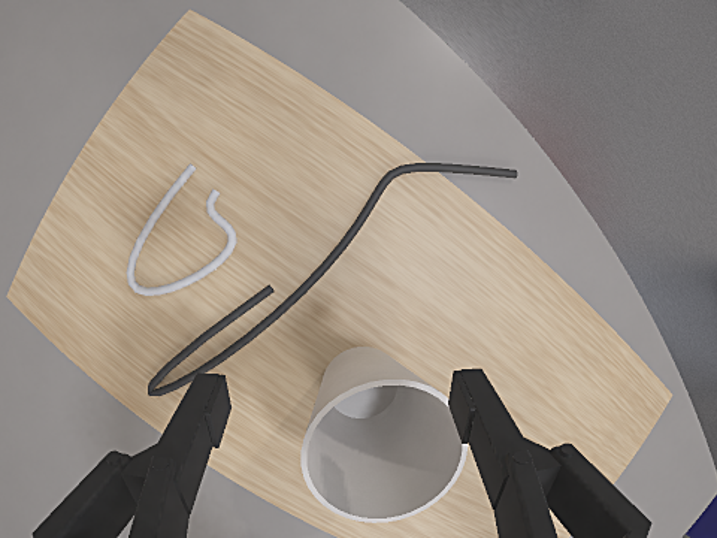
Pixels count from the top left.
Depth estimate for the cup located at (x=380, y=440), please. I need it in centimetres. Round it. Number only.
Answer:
27
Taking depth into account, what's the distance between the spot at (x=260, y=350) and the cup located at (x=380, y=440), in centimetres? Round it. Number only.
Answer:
11
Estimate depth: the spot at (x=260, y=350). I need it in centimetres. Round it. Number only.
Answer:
29
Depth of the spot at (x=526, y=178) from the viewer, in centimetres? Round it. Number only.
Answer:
31
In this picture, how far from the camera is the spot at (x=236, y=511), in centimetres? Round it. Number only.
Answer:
30
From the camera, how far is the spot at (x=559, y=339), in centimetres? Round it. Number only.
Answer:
32
